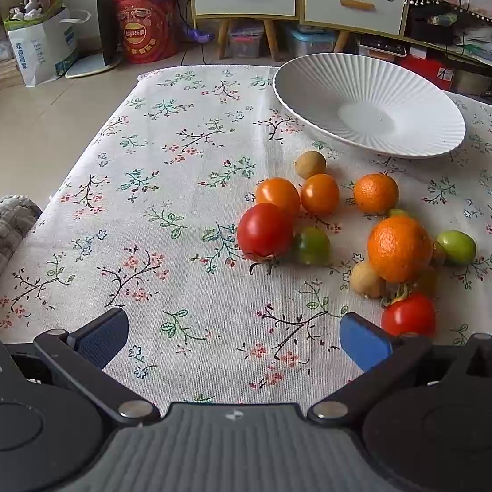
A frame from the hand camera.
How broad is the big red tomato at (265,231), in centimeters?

about 4 cm

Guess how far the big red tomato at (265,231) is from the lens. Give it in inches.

about 8 in

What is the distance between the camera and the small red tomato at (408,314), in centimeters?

about 17 cm

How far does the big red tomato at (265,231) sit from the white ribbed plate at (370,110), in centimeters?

about 23 cm

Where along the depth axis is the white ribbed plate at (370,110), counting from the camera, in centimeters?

about 33 cm

